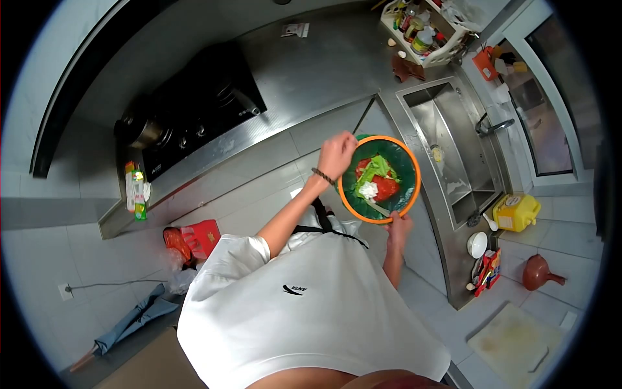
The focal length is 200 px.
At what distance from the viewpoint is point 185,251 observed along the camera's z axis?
1.293 metres

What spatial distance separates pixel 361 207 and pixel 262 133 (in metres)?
0.477

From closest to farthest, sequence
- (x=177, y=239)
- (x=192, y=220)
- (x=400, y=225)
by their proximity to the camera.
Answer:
(x=400, y=225) → (x=177, y=239) → (x=192, y=220)

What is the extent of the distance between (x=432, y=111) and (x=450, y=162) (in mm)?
307

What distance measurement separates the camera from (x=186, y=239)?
1.259 meters

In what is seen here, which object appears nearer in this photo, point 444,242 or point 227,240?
point 227,240

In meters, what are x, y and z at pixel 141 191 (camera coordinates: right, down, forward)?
(-0.809, 0.006, 0.756)

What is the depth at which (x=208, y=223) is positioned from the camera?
142.2 centimetres

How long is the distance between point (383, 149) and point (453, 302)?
86.4 centimetres

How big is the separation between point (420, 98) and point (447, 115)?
0.224m

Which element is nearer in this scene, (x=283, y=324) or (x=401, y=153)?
(x=283, y=324)

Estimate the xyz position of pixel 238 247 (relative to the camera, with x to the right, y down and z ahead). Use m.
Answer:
(-0.127, 0.111, 0.368)

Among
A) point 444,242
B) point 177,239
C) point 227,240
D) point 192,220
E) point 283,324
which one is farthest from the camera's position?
point 192,220

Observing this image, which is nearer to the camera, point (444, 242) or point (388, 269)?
point (388, 269)

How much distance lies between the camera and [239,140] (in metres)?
0.765

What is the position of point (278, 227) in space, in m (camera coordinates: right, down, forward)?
(-0.058, 0.085, 0.451)

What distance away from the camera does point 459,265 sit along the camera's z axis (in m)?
0.679

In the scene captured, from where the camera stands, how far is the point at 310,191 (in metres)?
0.454

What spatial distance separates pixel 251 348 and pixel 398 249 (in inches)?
16.30

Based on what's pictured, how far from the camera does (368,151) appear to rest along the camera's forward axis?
531 mm

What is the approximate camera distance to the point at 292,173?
1.544 meters

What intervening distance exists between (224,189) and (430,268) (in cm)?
144.8

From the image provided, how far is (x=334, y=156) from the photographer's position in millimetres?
438
